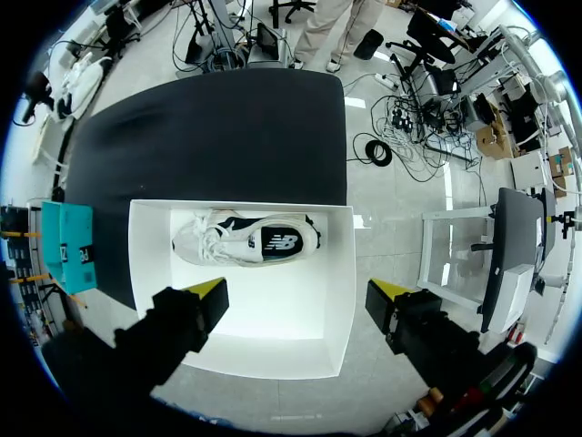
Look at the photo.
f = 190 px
How far from the camera would you say the spot at (x=379, y=85) is? Roughly 125.1 cm
How far from the camera would you say the spot at (x=302, y=124) is? Roughly 41.0 cm
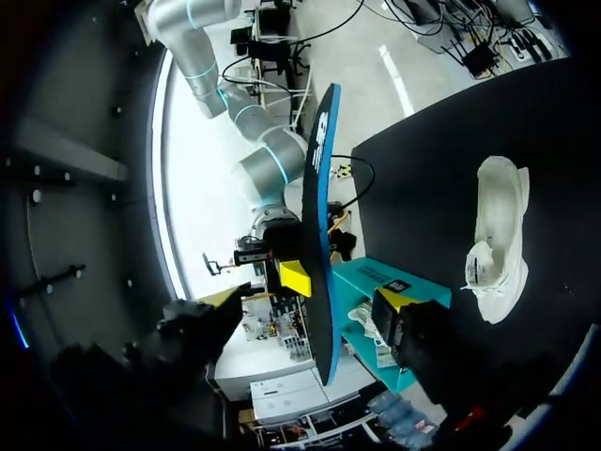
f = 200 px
How far from the camera would you say the spot at (x=397, y=267) is? Roughly 54.6 cm
How far from the camera would you say the spot at (x=158, y=135) is? Roughly 223.9 cm
